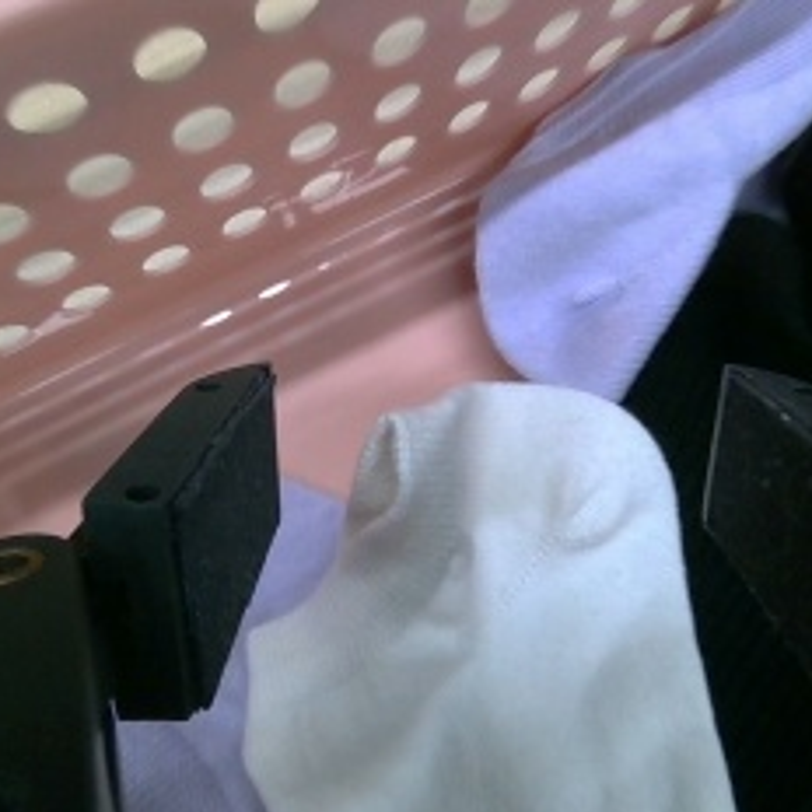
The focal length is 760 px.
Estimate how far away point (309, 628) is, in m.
0.130
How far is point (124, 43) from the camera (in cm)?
8.3
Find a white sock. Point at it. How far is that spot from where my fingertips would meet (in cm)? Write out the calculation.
Where the fingertips would meet: at (515, 433), depth ≈ 11.2 cm
White sock: at (481, 708), depth ≈ 12.8 cm
Forward = object depth - fingertip depth = 12.8 - 11.2 = 1.6 cm
Right of the fingertips ≈ -0.4 cm
Down from the fingertips ≈ 4.7 cm
Straight-line distance = √(forward² + right² + down²) = √(1.6² + (-0.4)² + 4.7²) = 5.0 cm
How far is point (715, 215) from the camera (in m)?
0.141
